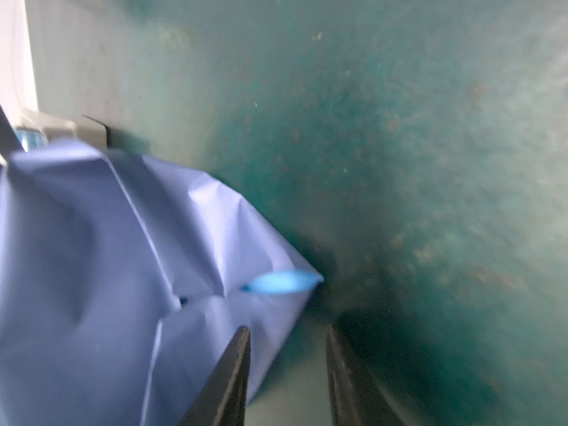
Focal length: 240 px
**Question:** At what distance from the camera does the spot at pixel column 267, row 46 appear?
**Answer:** 0.106 m

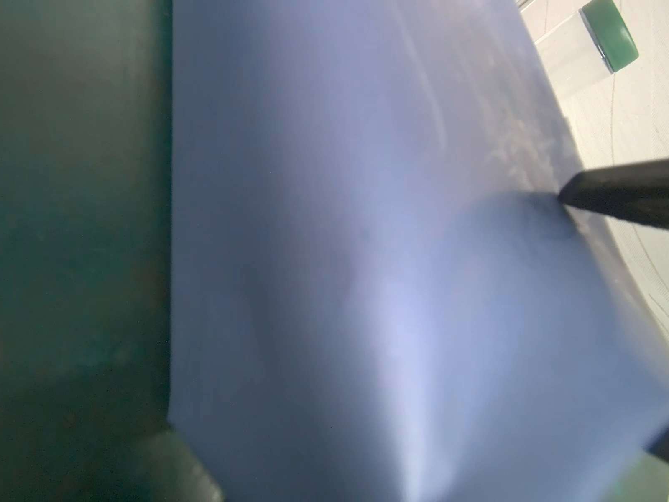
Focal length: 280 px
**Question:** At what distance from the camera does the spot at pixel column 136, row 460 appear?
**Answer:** 0.068 m

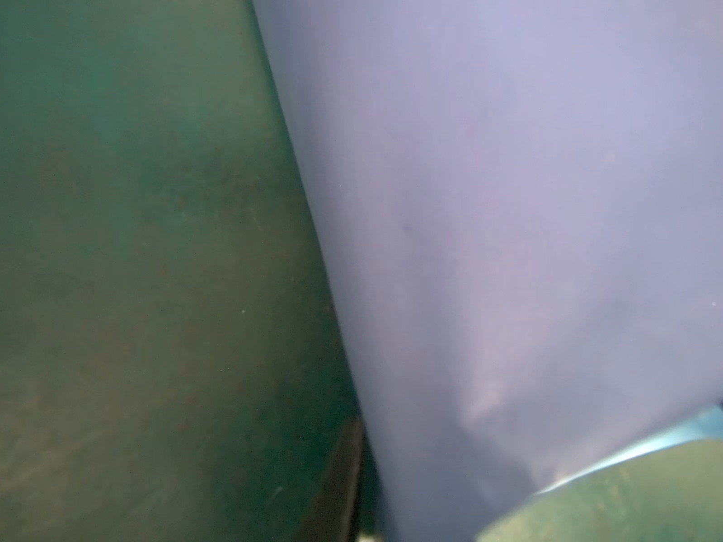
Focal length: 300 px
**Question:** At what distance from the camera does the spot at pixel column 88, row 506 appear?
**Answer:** 0.095 m

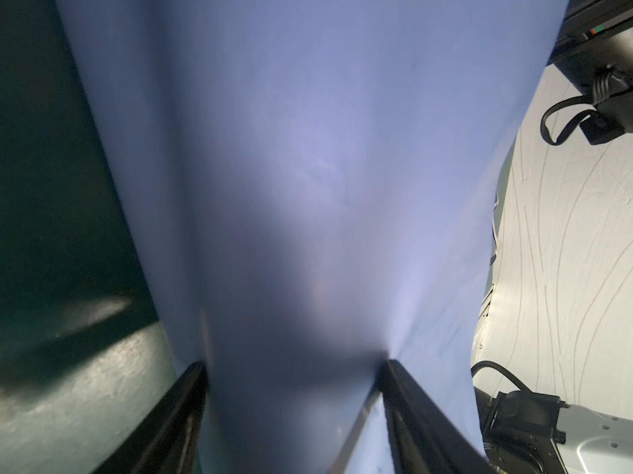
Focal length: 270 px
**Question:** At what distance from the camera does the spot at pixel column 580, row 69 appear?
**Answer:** 0.163 m

